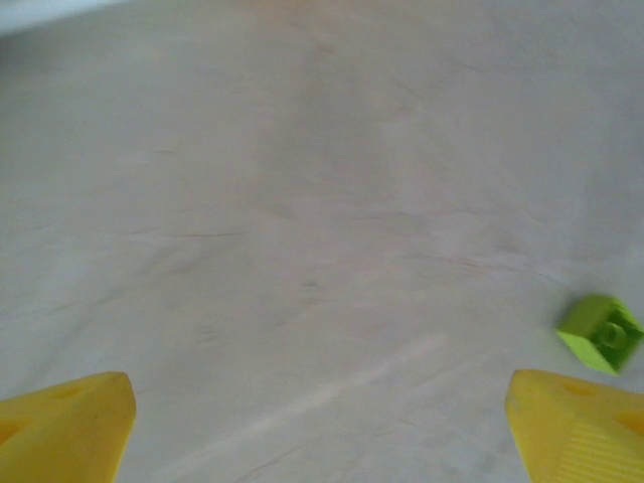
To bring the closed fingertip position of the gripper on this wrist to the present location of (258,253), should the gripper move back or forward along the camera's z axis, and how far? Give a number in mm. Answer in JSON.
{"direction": "forward", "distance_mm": 104}

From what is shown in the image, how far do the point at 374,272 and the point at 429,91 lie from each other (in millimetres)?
105

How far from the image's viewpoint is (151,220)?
0.19 m

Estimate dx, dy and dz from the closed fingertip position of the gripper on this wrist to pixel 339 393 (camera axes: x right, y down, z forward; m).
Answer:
(0.011, 0.043, 0.112)

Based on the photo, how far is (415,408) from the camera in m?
0.21

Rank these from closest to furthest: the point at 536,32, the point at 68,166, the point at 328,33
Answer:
the point at 68,166, the point at 328,33, the point at 536,32

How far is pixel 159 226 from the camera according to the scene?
0.613ft

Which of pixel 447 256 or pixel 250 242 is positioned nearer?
pixel 250 242

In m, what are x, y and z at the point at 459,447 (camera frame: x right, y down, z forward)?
(0.080, 0.114, 0.218)

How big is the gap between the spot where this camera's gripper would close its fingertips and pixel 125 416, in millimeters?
45

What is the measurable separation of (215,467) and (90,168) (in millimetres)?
154

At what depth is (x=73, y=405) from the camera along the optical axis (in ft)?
0.24

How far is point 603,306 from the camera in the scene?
0.22 metres

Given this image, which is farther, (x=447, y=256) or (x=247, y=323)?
(x=447, y=256)

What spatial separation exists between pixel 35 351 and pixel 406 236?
186mm

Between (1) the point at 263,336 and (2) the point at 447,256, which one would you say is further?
(2) the point at 447,256

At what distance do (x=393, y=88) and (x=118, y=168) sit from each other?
146 millimetres

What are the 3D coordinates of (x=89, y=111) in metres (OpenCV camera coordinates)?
(-0.105, -0.061, 0.181)

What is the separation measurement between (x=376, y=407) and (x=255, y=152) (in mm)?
147

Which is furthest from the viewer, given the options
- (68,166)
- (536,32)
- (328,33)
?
(536,32)

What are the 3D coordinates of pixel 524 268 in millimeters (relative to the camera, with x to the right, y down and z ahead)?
(122, 15, 229)

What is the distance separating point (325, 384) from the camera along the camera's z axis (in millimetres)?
203

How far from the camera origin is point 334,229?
8.08 inches

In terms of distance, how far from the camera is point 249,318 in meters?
0.20

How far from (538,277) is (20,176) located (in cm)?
27.4

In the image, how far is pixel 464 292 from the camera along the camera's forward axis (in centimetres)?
22.0

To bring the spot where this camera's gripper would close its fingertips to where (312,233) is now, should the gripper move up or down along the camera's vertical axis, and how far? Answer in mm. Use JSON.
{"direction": "up", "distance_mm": 40}
